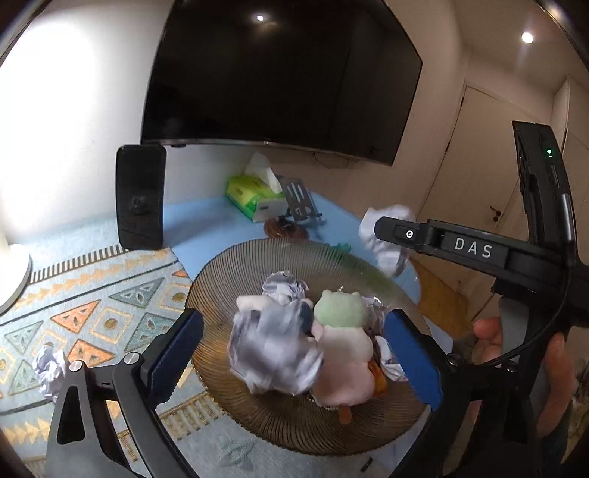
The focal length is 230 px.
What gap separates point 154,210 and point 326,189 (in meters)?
0.622

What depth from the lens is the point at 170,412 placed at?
0.137m

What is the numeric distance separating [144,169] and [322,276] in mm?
285

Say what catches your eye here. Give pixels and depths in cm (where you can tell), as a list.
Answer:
- television (280, 71): 32.4 cm
- loose paper ball (52, 366)
- plush toy (343, 332): 19.0 cm
- tissue box (250, 191): 45.8 cm
- patterned mat (108, 302): 20.5 cm

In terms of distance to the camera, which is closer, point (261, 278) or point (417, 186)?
point (261, 278)

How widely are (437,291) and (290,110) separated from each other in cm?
221.7

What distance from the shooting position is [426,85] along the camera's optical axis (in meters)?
0.889

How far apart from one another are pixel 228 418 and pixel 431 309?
6.565ft

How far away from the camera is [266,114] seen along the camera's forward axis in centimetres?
36.2

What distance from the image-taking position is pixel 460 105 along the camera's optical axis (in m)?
1.430

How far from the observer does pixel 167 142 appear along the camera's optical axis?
0.881ft

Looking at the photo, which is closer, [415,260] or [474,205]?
[474,205]

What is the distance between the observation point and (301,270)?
0.300 m

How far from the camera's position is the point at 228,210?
478 millimetres

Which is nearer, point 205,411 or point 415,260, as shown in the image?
point 205,411

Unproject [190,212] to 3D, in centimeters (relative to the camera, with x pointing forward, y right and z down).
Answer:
(42.9, -20.9, -5.4)

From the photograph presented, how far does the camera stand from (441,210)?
1918 millimetres

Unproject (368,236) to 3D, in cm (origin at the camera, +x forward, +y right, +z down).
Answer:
(19.5, 6.6, -0.3)
